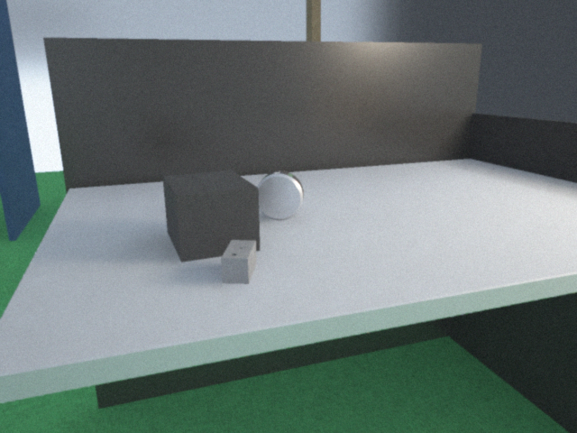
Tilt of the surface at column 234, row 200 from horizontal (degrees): 90
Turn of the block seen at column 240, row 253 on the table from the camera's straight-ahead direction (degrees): 5
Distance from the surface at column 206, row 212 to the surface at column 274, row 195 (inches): 7.8
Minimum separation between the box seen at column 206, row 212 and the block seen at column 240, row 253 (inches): 1.2
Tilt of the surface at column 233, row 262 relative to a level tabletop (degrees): 88
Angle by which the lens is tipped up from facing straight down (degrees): 74
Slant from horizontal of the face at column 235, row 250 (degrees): 1
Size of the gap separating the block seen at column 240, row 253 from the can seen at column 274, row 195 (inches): 7.9
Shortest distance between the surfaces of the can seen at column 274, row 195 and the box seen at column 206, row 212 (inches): 1.7
